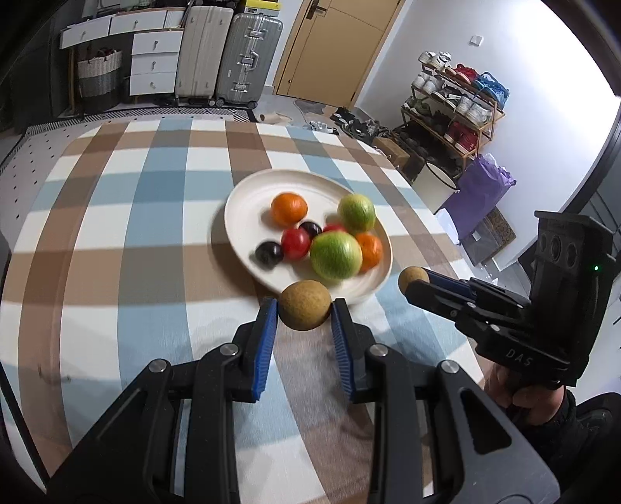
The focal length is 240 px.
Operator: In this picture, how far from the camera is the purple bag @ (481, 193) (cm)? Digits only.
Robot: 106.1
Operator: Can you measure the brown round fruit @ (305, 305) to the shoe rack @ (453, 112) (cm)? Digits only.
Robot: 162.0
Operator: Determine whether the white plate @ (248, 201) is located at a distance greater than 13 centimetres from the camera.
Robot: yes
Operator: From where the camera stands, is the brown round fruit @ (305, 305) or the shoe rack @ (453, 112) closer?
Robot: brown round fruit
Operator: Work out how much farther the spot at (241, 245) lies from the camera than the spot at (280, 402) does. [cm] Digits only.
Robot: 7.0
